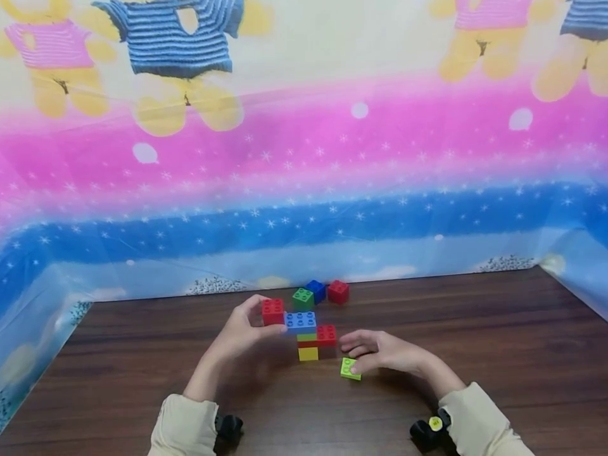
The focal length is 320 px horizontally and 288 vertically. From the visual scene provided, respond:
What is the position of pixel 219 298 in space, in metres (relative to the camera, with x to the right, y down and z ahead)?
(-0.187, 0.173, 0.685)

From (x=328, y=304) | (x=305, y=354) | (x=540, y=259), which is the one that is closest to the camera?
(x=305, y=354)

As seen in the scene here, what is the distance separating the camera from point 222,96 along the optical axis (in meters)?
0.482

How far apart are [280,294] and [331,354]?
19.3 cm

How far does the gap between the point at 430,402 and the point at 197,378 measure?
1.131 ft

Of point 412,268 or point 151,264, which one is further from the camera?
point 412,268

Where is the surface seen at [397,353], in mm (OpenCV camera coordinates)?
(133, 200, 465)

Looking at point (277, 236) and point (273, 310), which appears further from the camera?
point (277, 236)

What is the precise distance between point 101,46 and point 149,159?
17.9cm

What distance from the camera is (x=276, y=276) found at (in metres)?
0.677

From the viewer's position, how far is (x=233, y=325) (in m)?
0.442

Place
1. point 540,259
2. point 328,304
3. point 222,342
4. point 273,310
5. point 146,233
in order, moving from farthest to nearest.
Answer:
point 540,259, point 328,304, point 146,233, point 273,310, point 222,342

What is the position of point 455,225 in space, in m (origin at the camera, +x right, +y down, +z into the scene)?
(0.301, -0.006, 0.660)

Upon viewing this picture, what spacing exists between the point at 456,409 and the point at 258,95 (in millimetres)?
546

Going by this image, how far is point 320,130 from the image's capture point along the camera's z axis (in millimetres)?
538

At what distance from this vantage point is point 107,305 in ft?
2.168

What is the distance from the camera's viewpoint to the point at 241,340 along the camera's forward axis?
42.7 centimetres

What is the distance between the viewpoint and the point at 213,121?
0.500m

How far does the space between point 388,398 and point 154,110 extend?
605 millimetres

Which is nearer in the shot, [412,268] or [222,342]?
[222,342]

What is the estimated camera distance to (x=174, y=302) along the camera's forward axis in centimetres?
66.8

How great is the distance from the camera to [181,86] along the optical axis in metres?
0.464

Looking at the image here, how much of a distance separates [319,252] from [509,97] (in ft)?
1.434
